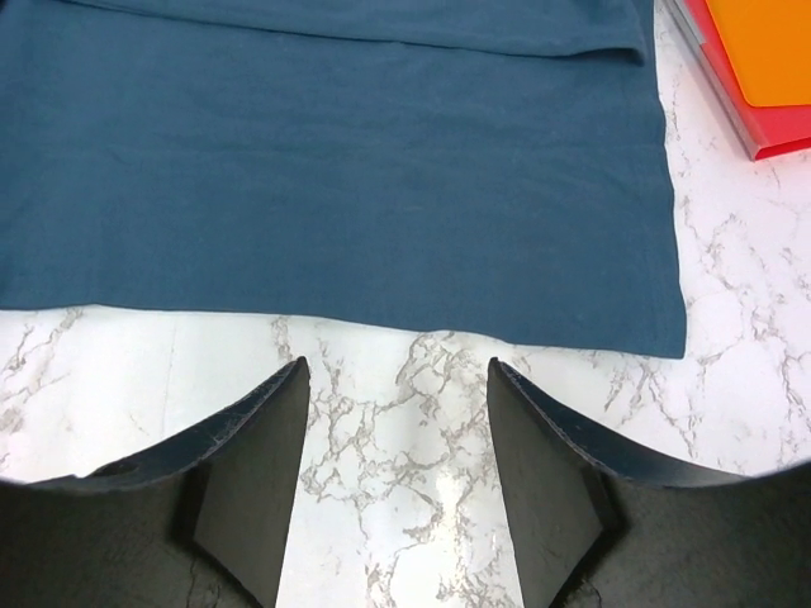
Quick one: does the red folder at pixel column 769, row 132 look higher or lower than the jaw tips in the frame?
higher
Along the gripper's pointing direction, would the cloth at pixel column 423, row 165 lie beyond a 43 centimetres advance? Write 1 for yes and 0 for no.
0
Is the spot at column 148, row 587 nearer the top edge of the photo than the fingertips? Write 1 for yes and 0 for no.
0
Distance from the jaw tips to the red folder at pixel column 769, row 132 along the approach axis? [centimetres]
20.7
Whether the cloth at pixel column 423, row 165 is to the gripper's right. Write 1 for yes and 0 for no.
1
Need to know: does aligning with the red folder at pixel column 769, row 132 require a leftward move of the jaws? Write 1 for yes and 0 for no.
0
